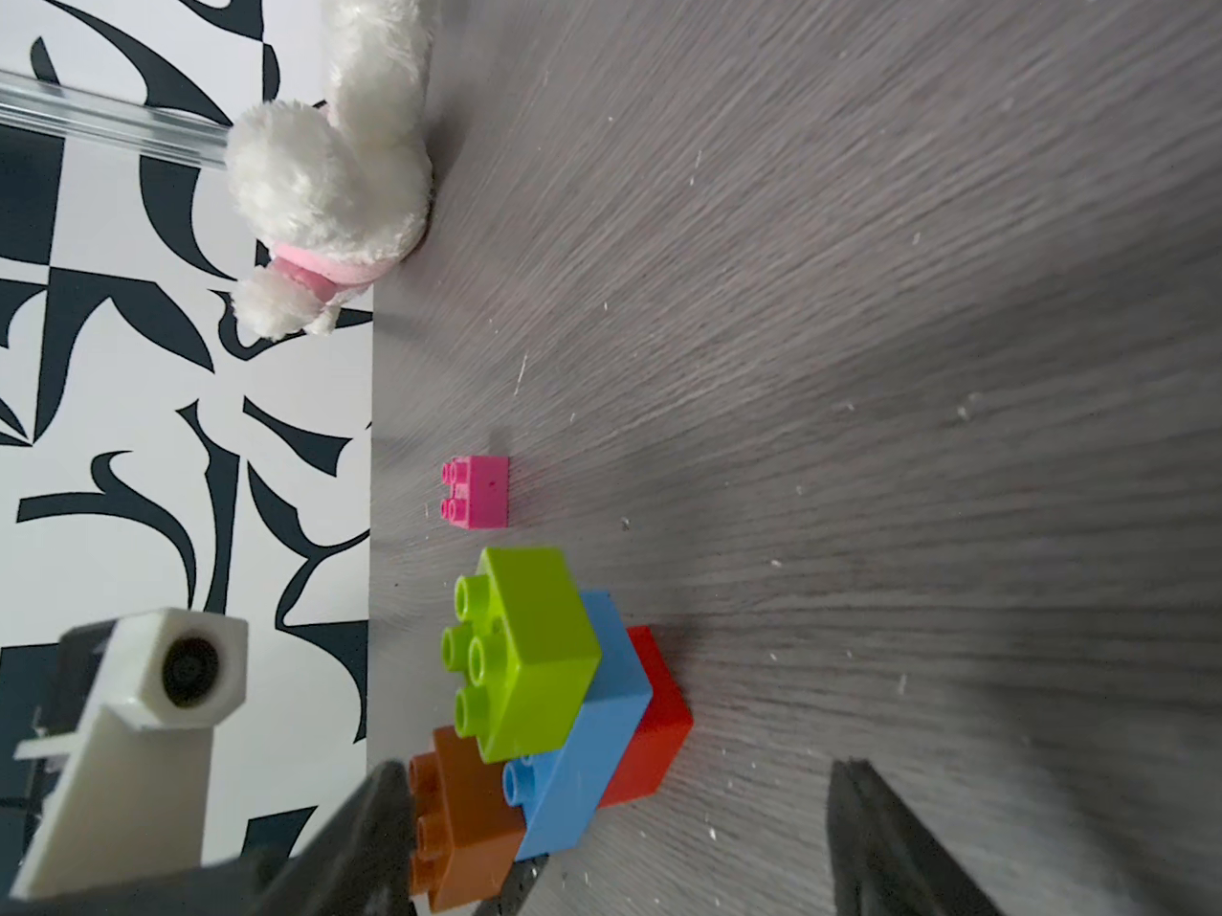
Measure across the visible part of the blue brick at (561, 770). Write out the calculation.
Real size ≈ 6.4 cm
Edges: (523, 859), (623, 627)
Size in pixels = √((623 − 523)² + (859 − 627)²) = 253 px
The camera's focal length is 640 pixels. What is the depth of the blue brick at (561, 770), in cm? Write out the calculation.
Distance = focal length × real size ÷ size in pixels = 640 × 6.4 ÷ 253 = 16.2 cm
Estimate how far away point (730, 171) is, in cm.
16.7
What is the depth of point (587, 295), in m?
0.238
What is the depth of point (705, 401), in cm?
17.2
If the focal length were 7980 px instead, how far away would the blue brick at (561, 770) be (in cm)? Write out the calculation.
Distance = focal length × real size ÷ size in pixels = 7980 × 6.4 ÷ 253 = 201.9 cm
